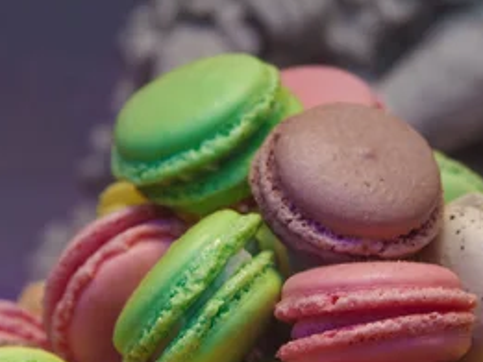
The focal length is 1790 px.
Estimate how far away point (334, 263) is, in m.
0.41
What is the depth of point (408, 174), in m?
0.41
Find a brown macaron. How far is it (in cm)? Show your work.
Location: (348, 185)
Opposite edges: (254, 163), (443, 207)
Size in the image = √((443 − 254)² + (207 − 163)²) = 194 px
Physical size ≈ 4.4 cm
Depth = focal length × physical size / size in the image = 1790 × 4.4 / 194 = 40.6 cm
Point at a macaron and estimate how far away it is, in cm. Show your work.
Location: (374, 320)
Opposite edges: (280, 320), (472, 313)
Size in the image = √((472 − 280)² + (320 − 313)²) = 192 px
Physical size ≈ 4.2 cm
Depth = focal length × physical size / size in the image = 1790 × 4.2 / 192 = 39.2 cm
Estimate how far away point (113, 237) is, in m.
0.43
